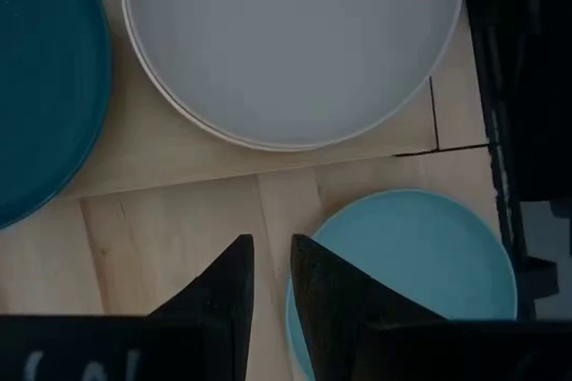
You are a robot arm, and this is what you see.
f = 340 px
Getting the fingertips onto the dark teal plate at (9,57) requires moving 15.2 cm left, 6.2 cm up and 12.1 cm forward.
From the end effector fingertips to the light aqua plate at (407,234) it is 21.7 cm.
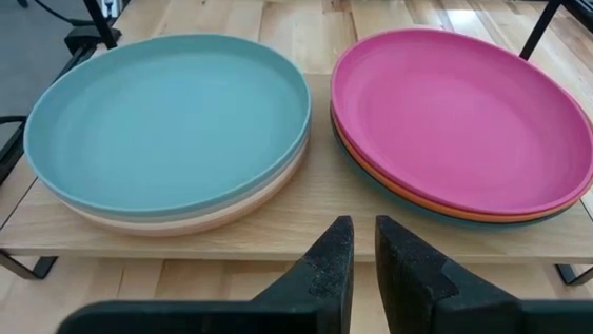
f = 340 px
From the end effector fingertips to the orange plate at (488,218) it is 12.2 cm.
